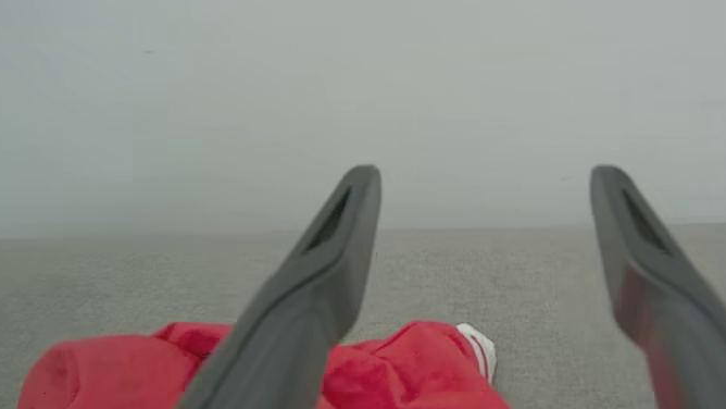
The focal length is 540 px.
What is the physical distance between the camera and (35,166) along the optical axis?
2.669 ft

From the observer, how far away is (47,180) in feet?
2.681

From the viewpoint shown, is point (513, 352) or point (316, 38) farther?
point (316, 38)

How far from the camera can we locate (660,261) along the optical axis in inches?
2.96

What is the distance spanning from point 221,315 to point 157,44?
1.304 feet

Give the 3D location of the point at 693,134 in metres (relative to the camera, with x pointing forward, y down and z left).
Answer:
(0.549, -0.079, -0.379)

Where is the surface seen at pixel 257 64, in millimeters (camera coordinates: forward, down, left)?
(654, -166, 123)

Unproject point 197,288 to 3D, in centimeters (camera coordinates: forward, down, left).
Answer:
(47.0, 6.6, 12.9)

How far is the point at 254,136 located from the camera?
69.8 centimetres

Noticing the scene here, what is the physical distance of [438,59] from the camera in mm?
592

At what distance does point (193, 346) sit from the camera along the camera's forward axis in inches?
12.77

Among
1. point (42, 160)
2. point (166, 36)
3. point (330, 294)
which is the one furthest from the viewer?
point (42, 160)

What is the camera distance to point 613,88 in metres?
0.552

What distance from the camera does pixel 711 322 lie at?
65 millimetres

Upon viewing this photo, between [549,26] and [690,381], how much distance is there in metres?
0.551

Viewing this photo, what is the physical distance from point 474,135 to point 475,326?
310mm

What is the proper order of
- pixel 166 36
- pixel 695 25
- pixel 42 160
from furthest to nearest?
pixel 42 160 > pixel 166 36 > pixel 695 25

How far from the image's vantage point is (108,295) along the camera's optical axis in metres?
0.486

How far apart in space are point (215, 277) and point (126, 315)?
0.221 feet

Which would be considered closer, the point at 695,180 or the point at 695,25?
the point at 695,25

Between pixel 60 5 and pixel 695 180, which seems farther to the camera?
pixel 60 5

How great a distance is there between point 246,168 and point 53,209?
0.306m

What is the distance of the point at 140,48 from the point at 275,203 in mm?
245
